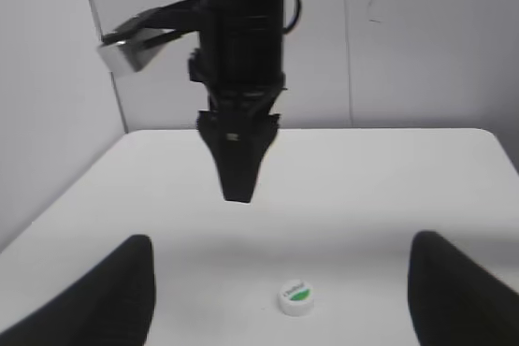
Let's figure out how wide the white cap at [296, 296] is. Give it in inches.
1.2 inches

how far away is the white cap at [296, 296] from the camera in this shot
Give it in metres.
0.404 metres

